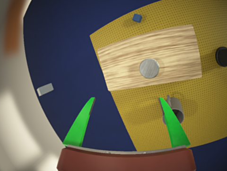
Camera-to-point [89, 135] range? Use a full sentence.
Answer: In this image, the depth of point [89, 135] is roughly 7.5 ft.
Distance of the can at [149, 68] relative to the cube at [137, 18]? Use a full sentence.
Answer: The real-world distance between the cube at [137, 18] and the can at [149, 68] is approximately 0.7 ft.
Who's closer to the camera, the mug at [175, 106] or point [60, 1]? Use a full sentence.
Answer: Checking the mug at [175, 106] against point [60, 1], the one with less depth is the mug at [175, 106].
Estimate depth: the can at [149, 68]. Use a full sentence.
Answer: In this image, the depth of the can at [149, 68] is roughly 1.3 ft.
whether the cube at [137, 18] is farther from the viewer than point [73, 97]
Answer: no
